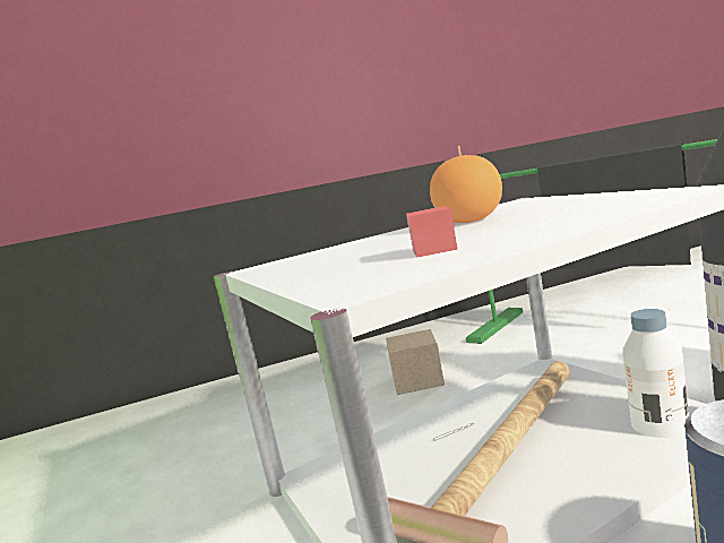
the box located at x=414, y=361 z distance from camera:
0.740 m.
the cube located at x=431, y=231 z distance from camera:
0.399 m.
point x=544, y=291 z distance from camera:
1.102 m.
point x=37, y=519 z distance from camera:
0.631 m.
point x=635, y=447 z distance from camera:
0.478 m.
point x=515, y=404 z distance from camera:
0.610 m.
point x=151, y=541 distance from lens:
0.539 m.
